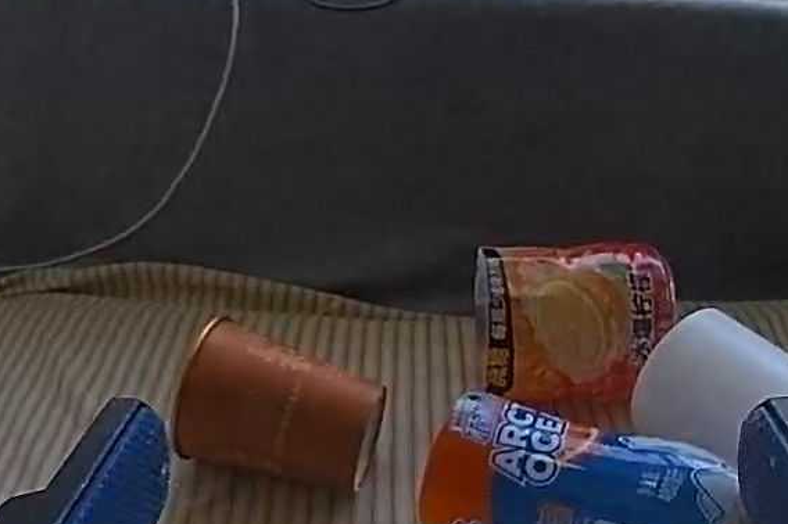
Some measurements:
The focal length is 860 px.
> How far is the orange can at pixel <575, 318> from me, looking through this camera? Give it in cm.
40.7
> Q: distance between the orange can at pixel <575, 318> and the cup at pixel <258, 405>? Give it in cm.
15.6
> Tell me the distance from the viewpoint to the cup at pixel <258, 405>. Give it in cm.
35.0
